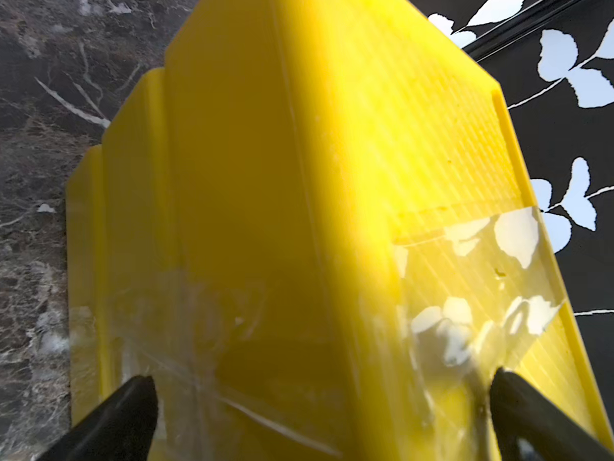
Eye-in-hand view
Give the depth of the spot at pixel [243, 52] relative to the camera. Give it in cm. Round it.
9 cm.
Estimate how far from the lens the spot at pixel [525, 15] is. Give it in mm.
The depth is 597 mm.
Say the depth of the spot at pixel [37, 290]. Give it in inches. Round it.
Approximately 8 in.
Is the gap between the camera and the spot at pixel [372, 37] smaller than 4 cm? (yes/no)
no
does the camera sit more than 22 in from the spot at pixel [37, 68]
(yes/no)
no
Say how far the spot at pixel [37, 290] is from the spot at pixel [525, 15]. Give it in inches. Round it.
roughly 32 in
